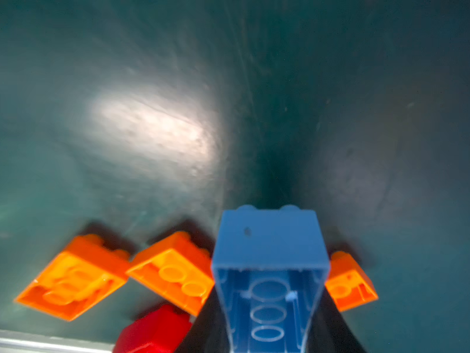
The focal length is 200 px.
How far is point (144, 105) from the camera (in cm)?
7.4
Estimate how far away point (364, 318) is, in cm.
16.1
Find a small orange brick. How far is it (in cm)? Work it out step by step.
Position in the image: (350, 288)
Endpoints: (332, 254), (359, 305)
Span in the image = sqrt((359 - 332)^2 + (305 - 254)^2) = 58 px
Real span ≈ 3.3 cm
Depth = focal length * real span / span in the image = 200 * 3.3 / 58 = 11.4 cm
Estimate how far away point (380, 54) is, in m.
0.067
